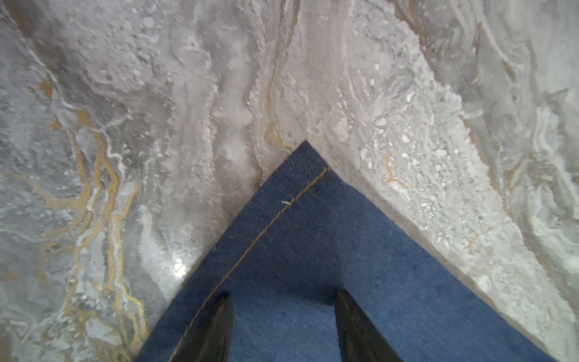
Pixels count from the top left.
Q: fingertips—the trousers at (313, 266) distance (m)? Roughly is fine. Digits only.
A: 0.02
